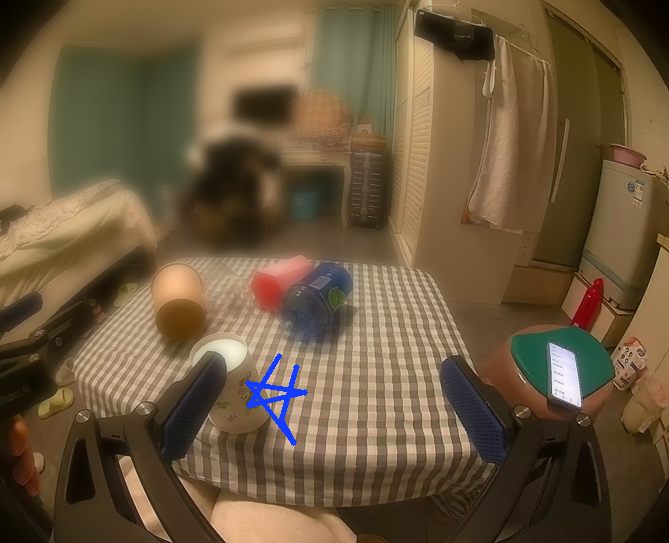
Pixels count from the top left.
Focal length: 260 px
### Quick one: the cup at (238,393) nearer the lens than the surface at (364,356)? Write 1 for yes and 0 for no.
1

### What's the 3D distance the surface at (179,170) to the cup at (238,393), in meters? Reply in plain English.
Close to 3.53 m.

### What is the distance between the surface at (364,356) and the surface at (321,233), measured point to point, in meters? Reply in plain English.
Straight line: 1.98 m.

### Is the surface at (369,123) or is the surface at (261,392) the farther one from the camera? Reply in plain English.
The surface at (369,123) is further.

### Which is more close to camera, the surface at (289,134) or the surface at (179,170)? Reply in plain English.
The surface at (289,134), I think.

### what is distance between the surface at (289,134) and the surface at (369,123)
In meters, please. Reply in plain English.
approx 0.81 m

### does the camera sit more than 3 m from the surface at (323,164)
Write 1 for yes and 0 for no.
0

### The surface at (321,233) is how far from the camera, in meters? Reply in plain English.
That's 2.22 m.

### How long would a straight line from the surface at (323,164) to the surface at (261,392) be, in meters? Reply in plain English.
Best guess: 2.19 m.

